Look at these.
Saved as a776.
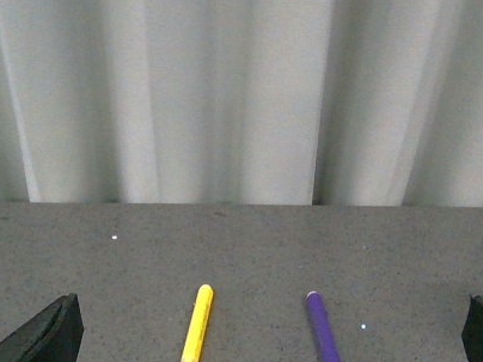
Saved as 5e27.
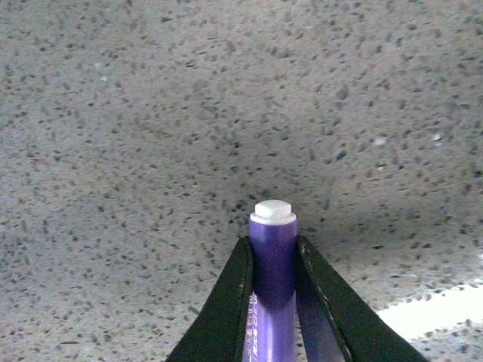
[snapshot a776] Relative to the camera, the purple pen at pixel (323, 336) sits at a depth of 442mm.
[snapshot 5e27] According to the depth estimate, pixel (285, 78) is 98mm from the camera.
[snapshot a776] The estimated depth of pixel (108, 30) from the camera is 548mm.
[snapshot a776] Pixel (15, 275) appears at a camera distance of 507mm.
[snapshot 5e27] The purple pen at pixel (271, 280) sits 92mm from the camera.
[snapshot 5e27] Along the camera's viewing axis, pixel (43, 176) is 115mm out.
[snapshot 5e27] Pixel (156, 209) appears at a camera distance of 109mm.
